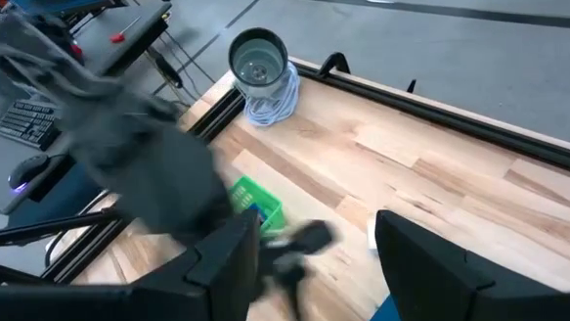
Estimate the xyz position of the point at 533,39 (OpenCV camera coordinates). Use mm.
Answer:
(1282, -623, 1623)

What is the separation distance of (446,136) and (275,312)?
388 mm

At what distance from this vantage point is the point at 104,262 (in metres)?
0.67

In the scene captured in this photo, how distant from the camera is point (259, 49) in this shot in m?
0.62

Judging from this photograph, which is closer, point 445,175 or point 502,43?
point 445,175

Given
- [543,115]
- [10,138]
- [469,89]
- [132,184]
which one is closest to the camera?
[132,184]

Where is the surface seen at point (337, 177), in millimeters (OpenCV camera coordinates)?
(93, 30, 558)

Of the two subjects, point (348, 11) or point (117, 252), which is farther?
point (348, 11)

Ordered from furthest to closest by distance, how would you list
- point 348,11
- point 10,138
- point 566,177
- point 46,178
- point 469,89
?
1. point 348,11
2. point 469,89
3. point 10,138
4. point 46,178
5. point 566,177

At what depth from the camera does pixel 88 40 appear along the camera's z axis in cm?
114.1

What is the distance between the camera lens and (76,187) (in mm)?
1394

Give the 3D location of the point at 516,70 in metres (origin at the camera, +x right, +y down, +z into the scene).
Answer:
(1.147, -0.442, 1.554)

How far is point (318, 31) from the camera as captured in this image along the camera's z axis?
8.076 feet

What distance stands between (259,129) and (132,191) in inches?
21.26

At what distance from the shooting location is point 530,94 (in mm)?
1448

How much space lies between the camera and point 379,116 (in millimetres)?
599

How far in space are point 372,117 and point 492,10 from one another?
182.3 cm

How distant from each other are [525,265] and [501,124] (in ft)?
0.71

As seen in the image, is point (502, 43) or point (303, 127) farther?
point (502, 43)

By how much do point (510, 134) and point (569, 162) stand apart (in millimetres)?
78

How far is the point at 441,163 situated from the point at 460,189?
0.173 feet

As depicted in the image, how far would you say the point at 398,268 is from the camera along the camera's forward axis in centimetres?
8.7

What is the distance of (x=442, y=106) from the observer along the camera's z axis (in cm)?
54.4
